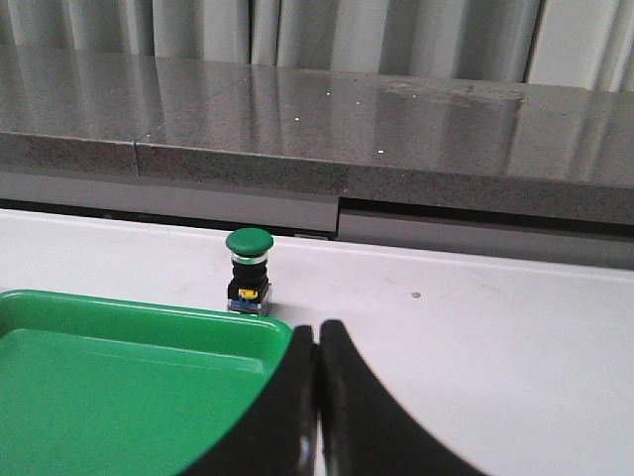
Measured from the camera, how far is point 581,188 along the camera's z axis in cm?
48.8

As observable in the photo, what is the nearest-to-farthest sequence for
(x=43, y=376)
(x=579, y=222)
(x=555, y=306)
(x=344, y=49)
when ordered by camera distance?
(x=43, y=376)
(x=555, y=306)
(x=579, y=222)
(x=344, y=49)

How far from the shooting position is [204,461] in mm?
64

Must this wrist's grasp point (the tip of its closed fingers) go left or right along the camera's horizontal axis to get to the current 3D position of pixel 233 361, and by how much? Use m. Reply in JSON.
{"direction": "left", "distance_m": 0.064}

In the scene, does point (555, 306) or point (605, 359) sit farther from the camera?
point (555, 306)

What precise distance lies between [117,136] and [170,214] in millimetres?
104

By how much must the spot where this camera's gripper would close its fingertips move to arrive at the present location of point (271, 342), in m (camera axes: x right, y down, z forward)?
(-0.035, 0.056, 0.254)

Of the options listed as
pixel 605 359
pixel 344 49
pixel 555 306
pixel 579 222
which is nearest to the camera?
pixel 605 359

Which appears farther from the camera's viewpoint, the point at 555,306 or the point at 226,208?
the point at 226,208

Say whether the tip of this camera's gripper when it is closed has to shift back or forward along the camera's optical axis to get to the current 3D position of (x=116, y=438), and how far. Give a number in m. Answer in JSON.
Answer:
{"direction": "forward", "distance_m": 0.188}

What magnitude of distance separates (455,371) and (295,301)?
0.492 feet

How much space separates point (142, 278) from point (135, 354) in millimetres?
113

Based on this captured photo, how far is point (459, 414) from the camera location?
0.340m

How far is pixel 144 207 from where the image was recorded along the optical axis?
1.884ft

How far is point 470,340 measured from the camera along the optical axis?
16.17 inches

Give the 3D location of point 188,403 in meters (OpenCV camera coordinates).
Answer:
(-0.085, 0.120, 0.333)

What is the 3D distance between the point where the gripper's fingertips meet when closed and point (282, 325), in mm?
262

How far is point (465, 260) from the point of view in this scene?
53.1 centimetres

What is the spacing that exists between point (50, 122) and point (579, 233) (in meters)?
0.608

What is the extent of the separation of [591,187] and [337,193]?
252mm

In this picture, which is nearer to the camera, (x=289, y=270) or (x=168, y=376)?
(x=168, y=376)

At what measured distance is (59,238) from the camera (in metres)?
0.531

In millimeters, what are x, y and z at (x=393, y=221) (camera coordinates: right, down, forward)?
(89, -5, 544)

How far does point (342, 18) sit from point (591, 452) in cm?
81.9

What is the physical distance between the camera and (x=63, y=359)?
0.364 m

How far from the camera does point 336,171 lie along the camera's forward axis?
511 millimetres

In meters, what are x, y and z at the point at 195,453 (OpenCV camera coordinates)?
(-0.072, 0.137, 0.298)
